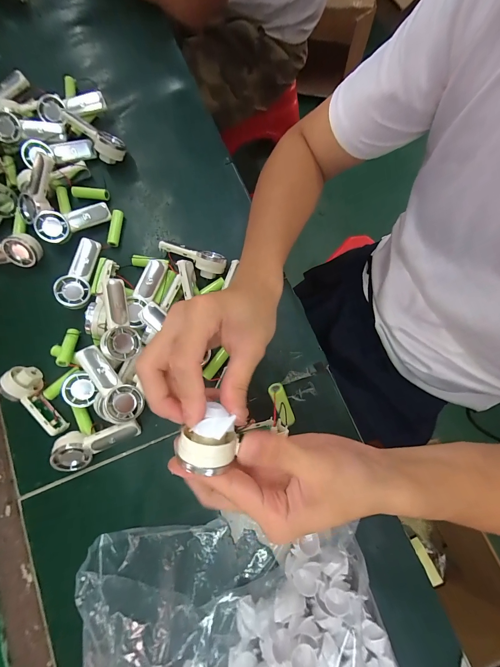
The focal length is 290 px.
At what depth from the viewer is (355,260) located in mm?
501

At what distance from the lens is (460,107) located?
8.65 inches

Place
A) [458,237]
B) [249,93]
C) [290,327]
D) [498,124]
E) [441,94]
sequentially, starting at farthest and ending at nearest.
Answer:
[249,93] → [290,327] → [458,237] → [441,94] → [498,124]

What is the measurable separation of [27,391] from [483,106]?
1.631 feet

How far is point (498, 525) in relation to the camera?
250mm

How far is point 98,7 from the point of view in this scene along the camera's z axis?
0.489 metres

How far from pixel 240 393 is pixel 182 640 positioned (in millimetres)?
285

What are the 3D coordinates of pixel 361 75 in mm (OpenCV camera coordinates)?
(107, -247, 275)

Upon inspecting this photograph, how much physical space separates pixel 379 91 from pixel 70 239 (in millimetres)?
400

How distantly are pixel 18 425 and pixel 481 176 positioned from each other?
542 mm

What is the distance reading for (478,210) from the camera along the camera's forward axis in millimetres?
251

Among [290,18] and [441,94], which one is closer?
[441,94]

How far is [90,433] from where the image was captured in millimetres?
327

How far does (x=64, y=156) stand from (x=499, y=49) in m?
0.492

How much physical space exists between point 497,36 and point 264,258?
0.211 metres

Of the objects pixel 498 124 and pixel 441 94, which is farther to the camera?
pixel 441 94

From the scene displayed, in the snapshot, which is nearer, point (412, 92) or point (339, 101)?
point (412, 92)

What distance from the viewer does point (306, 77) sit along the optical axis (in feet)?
3.457

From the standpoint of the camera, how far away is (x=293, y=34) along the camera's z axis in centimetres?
57.9

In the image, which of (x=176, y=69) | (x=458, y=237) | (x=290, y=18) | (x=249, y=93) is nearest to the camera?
(x=458, y=237)

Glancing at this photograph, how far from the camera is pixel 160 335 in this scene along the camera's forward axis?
0.201 metres

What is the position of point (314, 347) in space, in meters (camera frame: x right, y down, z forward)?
(0.083, 0.018, 0.370)

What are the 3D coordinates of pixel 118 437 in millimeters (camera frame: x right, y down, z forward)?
(-151, 119, 328)
